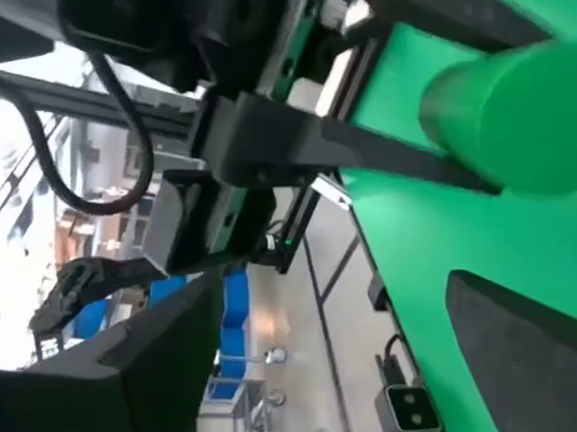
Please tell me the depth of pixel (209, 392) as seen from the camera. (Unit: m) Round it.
Approx. 2.94 m
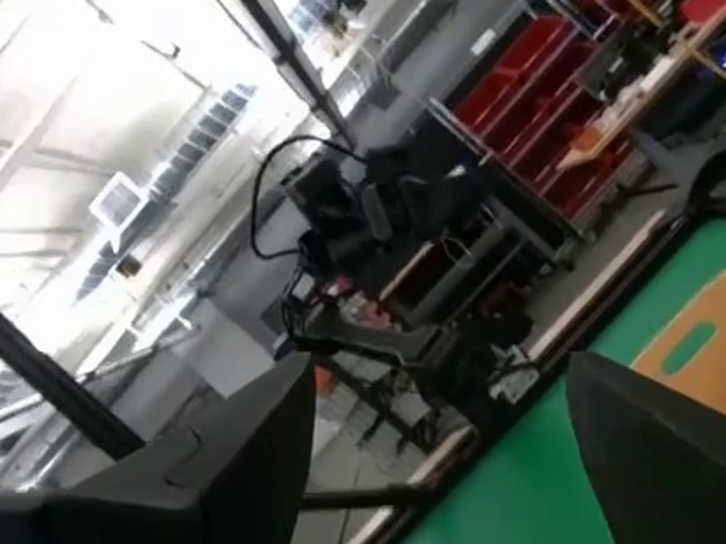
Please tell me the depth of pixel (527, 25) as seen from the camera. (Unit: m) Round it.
Approx. 3.96 m
